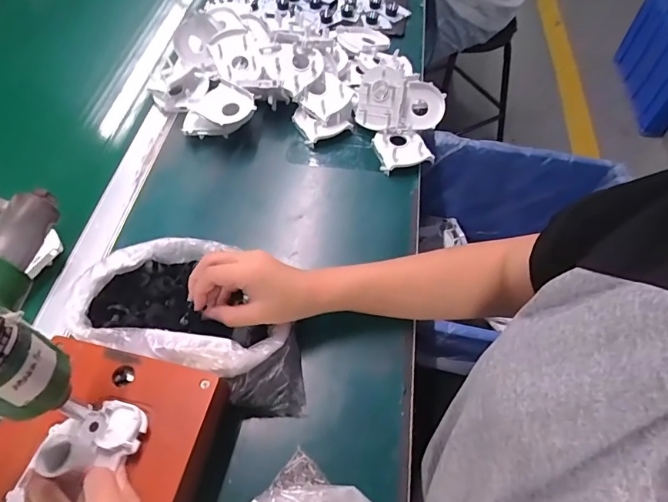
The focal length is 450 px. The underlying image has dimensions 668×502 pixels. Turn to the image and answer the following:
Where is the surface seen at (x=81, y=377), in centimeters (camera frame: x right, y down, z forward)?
(-20.3, 10.2, 36.3)

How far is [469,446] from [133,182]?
0.483 meters

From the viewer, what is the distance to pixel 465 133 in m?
1.360

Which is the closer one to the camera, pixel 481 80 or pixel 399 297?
pixel 399 297

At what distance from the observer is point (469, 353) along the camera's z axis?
2.138ft

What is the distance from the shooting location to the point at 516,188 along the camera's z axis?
879 mm

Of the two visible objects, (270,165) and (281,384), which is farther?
(270,165)

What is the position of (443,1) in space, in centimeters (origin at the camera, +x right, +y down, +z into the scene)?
(26.6, -60.5, 109.2)

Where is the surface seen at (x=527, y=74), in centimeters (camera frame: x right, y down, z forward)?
(57.6, -52.6, 134.3)

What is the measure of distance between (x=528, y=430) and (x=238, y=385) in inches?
9.20

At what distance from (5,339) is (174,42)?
22.33 inches

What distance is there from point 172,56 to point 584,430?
689mm

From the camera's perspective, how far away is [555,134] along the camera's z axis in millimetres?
1596

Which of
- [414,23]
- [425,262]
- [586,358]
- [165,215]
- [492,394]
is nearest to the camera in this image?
[586,358]

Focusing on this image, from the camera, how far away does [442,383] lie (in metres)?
0.647

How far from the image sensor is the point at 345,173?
584mm

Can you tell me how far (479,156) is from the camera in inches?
33.24

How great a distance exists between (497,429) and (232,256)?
10.31 inches

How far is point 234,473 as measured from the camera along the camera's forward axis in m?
0.398

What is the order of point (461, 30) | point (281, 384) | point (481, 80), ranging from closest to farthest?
point (281, 384) → point (461, 30) → point (481, 80)

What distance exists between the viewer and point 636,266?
261 mm

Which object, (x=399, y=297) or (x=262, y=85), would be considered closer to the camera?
(x=399, y=297)

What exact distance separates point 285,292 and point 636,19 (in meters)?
1.633
